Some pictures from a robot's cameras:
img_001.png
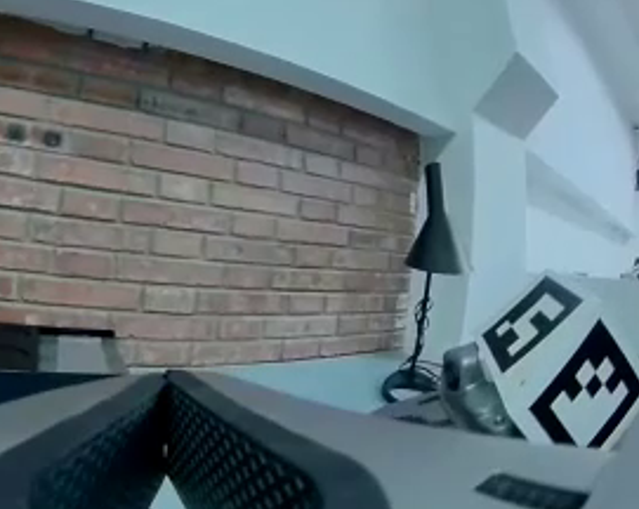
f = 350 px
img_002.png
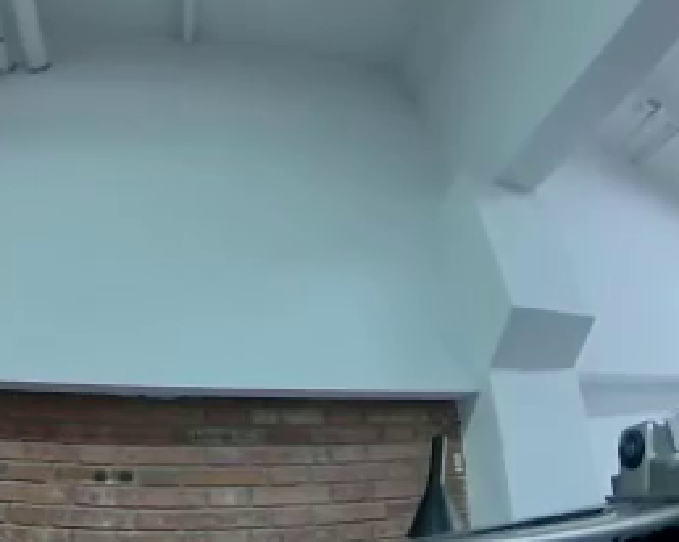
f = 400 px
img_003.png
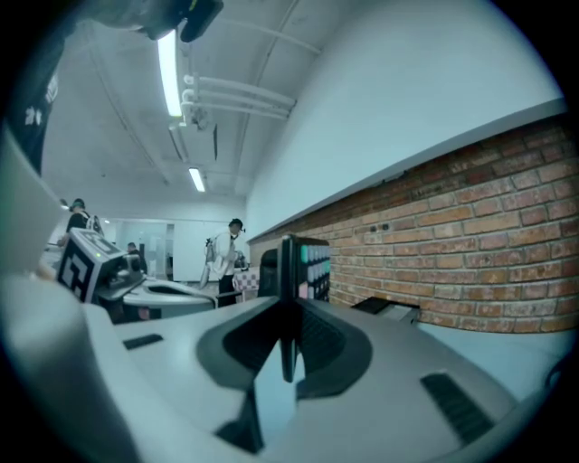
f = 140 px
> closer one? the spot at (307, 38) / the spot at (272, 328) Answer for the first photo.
the spot at (307, 38)
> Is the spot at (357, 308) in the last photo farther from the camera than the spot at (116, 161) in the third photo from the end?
nope
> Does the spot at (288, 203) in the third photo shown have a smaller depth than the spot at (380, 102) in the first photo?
nope
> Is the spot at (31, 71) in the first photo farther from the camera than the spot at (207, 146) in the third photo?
nope
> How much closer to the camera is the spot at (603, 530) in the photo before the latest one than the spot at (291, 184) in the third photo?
1.138 m
